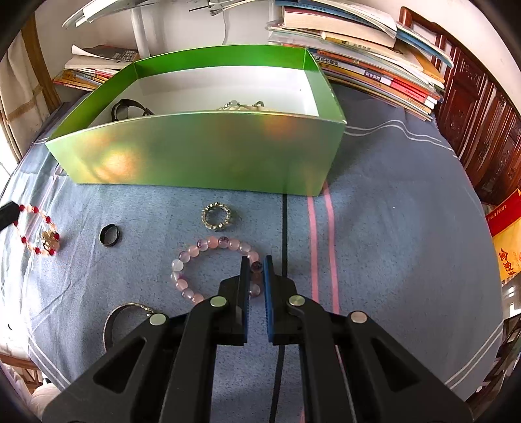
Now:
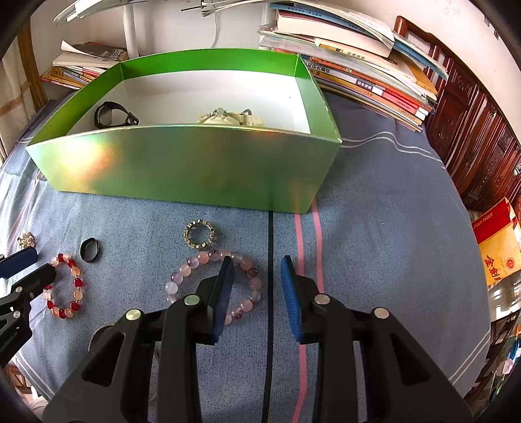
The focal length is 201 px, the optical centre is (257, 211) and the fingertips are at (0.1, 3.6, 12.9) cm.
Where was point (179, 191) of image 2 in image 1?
[198, 178]
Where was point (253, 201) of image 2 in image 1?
[267, 185]
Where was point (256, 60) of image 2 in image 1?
[265, 55]
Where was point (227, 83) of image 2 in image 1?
[238, 79]
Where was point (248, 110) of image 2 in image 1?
[261, 102]
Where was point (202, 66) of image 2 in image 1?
[213, 63]
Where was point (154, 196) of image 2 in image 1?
[173, 182]
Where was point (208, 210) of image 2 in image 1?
[225, 194]
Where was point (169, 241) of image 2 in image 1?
[187, 223]
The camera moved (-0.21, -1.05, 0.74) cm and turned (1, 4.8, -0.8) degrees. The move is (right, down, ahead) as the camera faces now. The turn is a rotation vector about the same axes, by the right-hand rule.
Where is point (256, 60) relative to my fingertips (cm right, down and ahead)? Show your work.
Same point in image 1: (265, 55)
Lens distortion: too large to triangulate
Depth ~ 21.3 cm
Right of the camera ~ -0.2 cm
Down from the camera ~ -20.3 cm
Offset = (right, down, depth) - fingertips = (-0.2, -20.3, 21.3) - (0.1, 3.6, 12.9) = (-0.3, -23.9, 8.4) cm
Between the fingers? no
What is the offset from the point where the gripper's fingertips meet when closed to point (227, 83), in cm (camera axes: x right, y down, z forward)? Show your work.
Same point in image 1: (238, 79)
Lens distortion: too large to triangulate
Depth ~ 24.3 cm
Right of the camera ~ -4.3 cm
Down from the camera ~ -18.3 cm
Offset = (right, down, depth) - fingertips = (-4.3, -18.3, 24.3) - (0.1, 3.6, 12.9) = (-4.4, -21.9, 11.4) cm
Between the fingers? no
